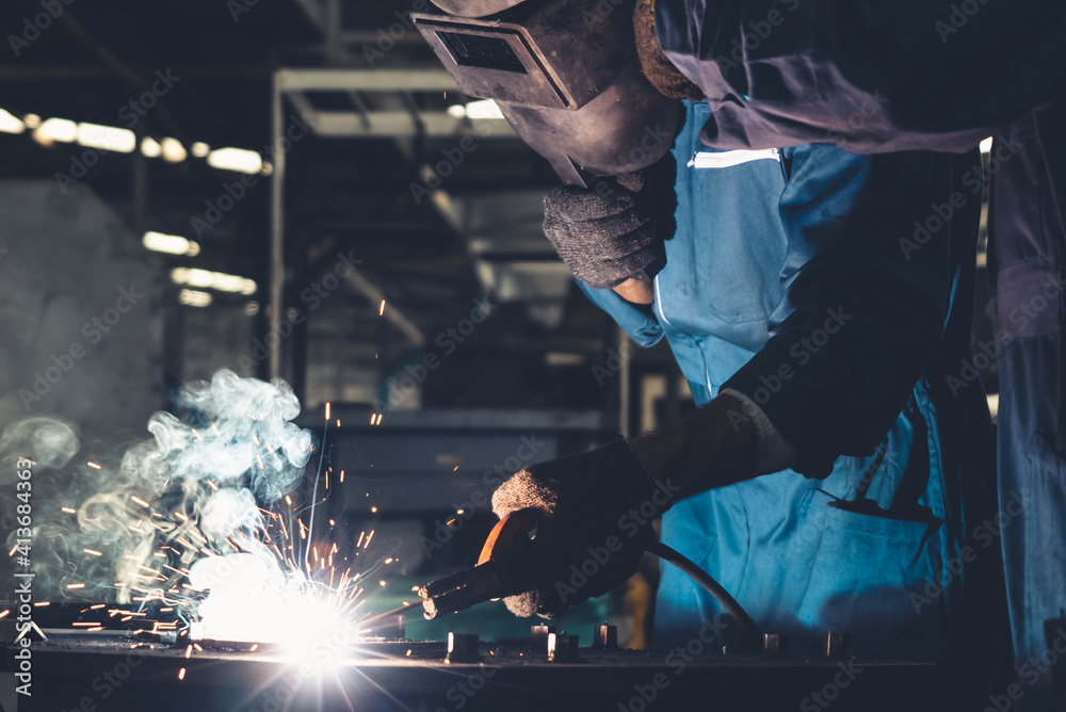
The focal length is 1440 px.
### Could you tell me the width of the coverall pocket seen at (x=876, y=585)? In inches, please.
I'd estimate 6.8 in.

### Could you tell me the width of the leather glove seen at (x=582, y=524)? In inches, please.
I'd estimate 5.1 in.

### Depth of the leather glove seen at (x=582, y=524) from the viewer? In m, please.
The camera is 1.191 m from the leather glove seen at (x=582, y=524).

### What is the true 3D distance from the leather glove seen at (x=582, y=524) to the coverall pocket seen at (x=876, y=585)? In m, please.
~0.360 m

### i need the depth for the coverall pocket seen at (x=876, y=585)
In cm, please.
Maybe 138.7 cm.

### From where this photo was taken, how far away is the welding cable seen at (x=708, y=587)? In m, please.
The depth is 1.339 m.

